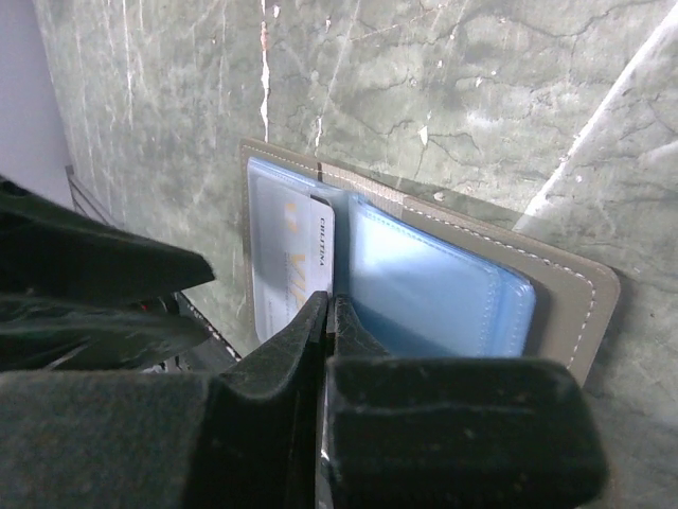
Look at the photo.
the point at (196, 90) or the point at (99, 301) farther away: The point at (196, 90).
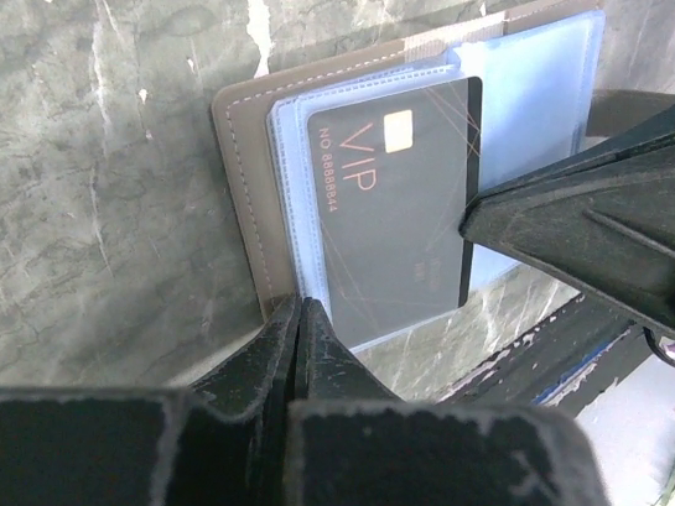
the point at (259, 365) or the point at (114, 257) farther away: The point at (114, 257).
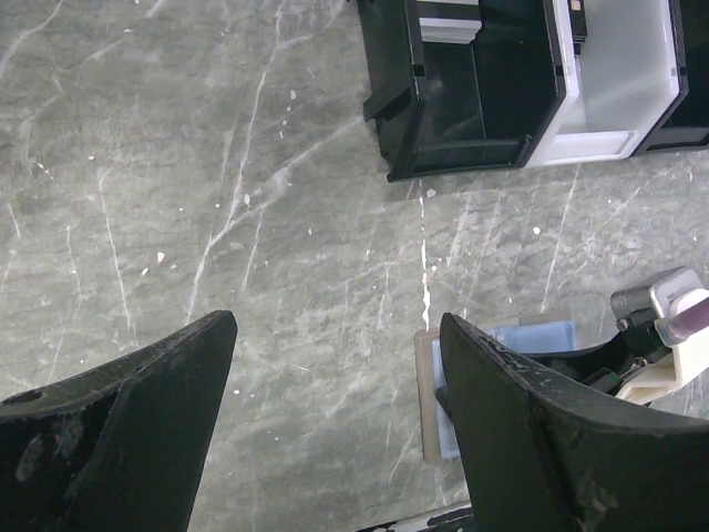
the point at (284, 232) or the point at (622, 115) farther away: The point at (622, 115).
